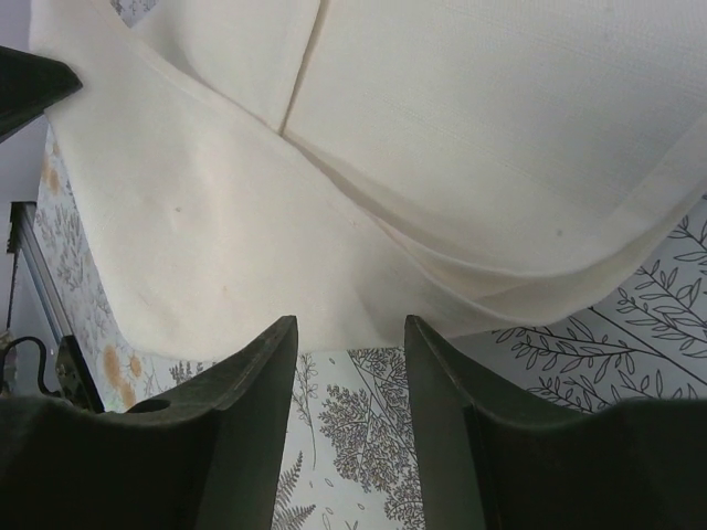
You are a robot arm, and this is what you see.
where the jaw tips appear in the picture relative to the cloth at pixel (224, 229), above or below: Below
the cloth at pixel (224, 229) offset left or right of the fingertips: Left: 2.8 inches
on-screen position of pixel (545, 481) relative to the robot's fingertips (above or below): Below
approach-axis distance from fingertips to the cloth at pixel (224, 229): 3.6 inches
